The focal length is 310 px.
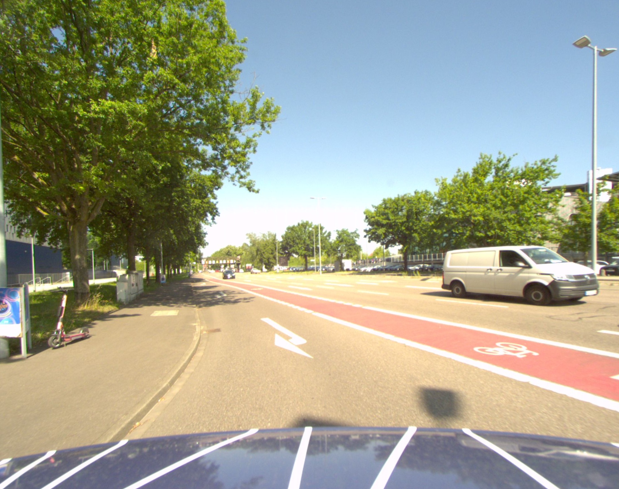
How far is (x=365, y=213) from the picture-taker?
4265 cm

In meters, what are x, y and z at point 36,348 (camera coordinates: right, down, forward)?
(-5.90, 2.27, 6.45)

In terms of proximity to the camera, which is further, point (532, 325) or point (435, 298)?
point (435, 298)

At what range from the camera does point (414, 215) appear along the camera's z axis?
132ft

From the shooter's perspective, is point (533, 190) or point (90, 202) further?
point (533, 190)

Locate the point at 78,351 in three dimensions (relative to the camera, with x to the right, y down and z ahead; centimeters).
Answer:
(-489, 227, 632)

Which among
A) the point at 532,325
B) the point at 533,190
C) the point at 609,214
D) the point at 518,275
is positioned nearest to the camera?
the point at 532,325

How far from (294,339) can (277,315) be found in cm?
389

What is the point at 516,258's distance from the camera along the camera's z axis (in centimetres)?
1123

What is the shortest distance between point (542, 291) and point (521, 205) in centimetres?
2478

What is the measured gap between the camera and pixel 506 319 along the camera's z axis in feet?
26.9

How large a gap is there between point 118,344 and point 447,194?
101 feet

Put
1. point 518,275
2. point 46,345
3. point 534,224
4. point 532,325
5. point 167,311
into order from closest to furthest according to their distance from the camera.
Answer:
point 46,345, point 532,325, point 518,275, point 167,311, point 534,224

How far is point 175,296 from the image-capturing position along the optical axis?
65.8ft

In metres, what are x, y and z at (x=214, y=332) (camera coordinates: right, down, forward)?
(-2.74, 2.54, 8.67)

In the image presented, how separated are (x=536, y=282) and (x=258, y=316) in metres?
9.00

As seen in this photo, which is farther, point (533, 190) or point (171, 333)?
point (533, 190)

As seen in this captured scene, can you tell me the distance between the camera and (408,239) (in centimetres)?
4209

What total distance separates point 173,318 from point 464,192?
28.2 meters

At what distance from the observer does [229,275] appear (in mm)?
50474

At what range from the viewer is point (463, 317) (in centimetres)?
885

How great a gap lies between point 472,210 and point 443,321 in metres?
25.9

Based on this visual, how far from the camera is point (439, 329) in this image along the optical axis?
742 centimetres
